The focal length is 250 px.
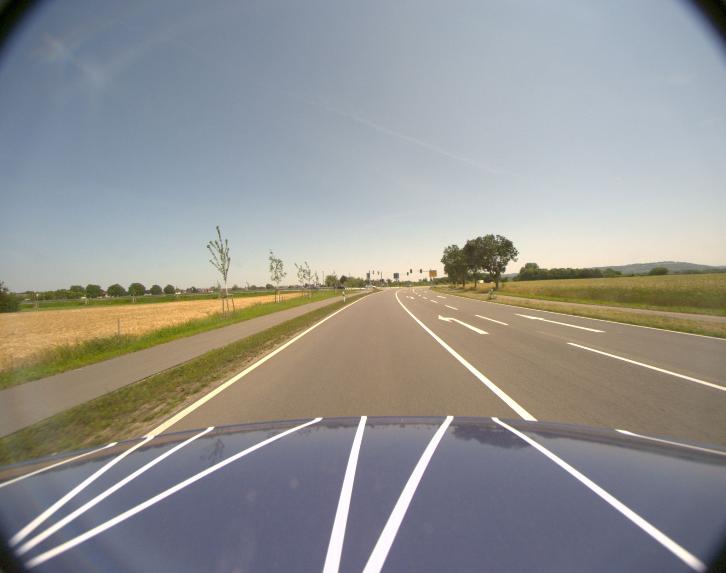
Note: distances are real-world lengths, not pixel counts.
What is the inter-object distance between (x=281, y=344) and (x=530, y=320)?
10242mm

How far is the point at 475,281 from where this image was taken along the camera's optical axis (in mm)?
55258

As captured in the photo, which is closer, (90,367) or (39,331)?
(90,367)

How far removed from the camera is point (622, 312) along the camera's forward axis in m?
13.8

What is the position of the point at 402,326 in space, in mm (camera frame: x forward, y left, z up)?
(9998, -1479, -1469)

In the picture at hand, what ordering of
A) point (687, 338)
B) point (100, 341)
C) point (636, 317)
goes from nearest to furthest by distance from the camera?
point (687, 338) → point (100, 341) → point (636, 317)

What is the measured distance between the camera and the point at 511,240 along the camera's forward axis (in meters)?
39.8

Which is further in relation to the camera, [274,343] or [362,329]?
[362,329]

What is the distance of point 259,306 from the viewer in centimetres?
2336

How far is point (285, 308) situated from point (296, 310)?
3.22 meters

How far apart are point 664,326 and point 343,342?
1099 cm

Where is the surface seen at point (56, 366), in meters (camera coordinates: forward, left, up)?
(7.90, 9.53, -2.40)

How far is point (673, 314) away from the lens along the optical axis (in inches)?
493

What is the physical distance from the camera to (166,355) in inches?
342

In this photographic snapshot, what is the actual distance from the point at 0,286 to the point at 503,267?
9369cm

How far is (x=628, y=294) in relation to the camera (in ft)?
56.1

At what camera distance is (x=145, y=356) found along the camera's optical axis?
8.88m

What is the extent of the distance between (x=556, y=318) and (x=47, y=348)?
19379mm

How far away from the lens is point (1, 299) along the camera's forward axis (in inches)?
1955

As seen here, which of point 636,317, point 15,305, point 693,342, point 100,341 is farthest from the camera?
point 15,305

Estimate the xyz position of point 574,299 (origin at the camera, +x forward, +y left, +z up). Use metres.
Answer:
(20.28, -16.71, -0.84)

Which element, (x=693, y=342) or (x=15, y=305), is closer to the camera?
(x=693, y=342)

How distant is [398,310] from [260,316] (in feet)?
32.7
